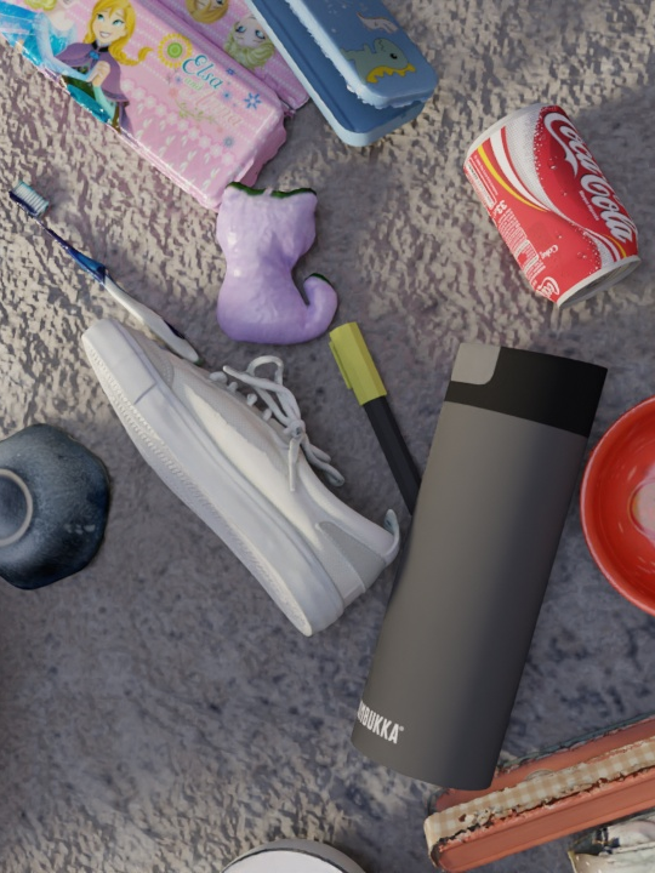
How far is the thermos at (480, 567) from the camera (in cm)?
62.7
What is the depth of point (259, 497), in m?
0.633
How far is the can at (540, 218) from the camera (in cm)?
63.2
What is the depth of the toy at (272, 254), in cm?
69.4
